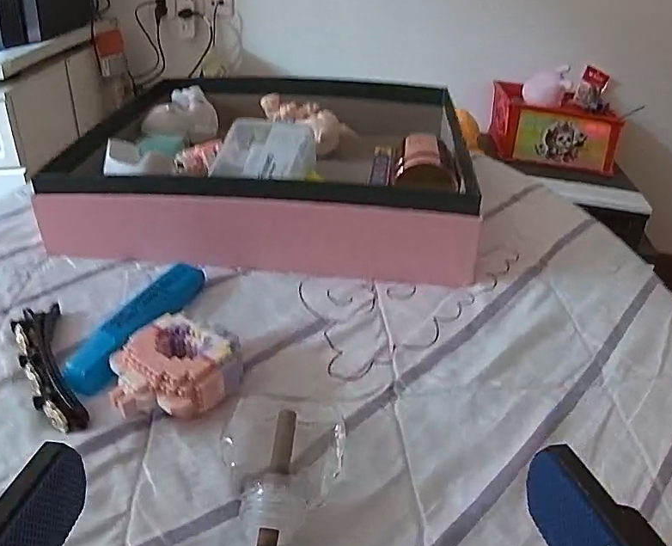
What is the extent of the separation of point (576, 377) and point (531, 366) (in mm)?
24

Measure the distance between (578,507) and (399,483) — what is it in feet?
0.388

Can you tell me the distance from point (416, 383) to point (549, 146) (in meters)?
1.207

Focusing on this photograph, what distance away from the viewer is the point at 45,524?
0.269 ft

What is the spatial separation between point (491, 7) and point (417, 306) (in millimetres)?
1297

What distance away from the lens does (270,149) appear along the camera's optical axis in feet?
1.113

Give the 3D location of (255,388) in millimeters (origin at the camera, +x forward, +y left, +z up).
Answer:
(238, 37, -53)

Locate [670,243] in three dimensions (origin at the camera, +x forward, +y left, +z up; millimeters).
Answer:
(1599, -1181, 116)

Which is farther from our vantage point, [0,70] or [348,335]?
[0,70]

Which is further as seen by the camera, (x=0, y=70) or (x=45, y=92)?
(x=45, y=92)

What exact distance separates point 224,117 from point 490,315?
1.117 feet

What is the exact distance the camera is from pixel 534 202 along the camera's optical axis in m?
0.400

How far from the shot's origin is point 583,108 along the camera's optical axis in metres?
1.259

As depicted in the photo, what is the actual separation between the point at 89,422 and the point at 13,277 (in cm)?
14.9

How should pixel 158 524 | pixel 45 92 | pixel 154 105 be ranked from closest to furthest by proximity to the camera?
1. pixel 158 524
2. pixel 154 105
3. pixel 45 92

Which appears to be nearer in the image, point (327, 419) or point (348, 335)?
point (327, 419)

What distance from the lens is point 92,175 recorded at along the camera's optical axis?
29.9 cm

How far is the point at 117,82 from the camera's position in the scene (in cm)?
136.8

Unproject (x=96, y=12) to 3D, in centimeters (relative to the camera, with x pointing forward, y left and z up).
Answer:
(133.5, 70.0, 79.3)

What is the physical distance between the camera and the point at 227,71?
144.3 cm

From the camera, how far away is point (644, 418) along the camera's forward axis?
220 millimetres

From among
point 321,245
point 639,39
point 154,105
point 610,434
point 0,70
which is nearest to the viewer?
point 610,434

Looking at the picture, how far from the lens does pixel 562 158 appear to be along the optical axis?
127.9 centimetres
